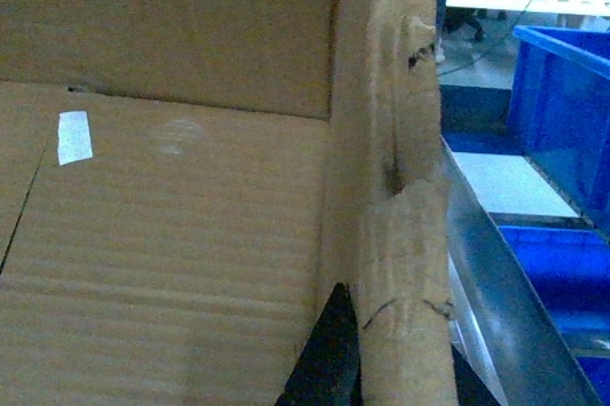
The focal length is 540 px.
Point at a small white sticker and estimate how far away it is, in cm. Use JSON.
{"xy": [75, 135], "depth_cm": 27.9}
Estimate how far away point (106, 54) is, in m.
0.264
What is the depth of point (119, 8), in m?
0.231
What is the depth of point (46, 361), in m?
0.225
